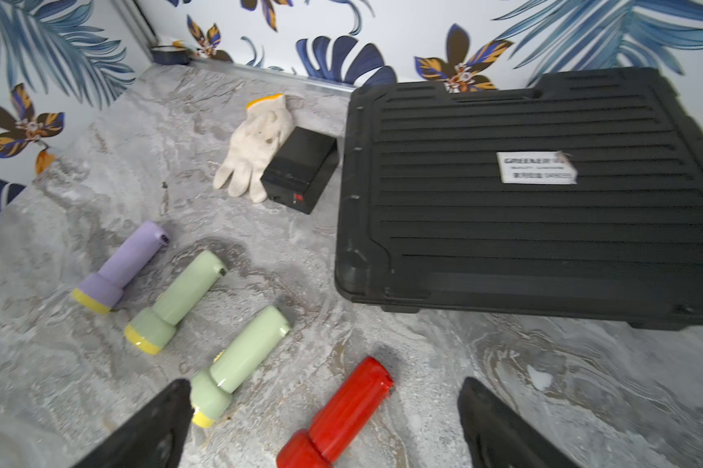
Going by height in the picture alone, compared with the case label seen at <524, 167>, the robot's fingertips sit lower.
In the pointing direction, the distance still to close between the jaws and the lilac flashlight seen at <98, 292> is 0.206 m.
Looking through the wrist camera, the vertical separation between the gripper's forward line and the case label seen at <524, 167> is 0.024 m up.
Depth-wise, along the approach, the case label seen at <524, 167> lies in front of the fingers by 0.222 m.
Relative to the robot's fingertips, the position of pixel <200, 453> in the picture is lower.
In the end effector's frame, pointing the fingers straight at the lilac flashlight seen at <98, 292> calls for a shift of 0.280 m to the left and 0.115 m down.
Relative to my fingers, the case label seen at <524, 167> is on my right.
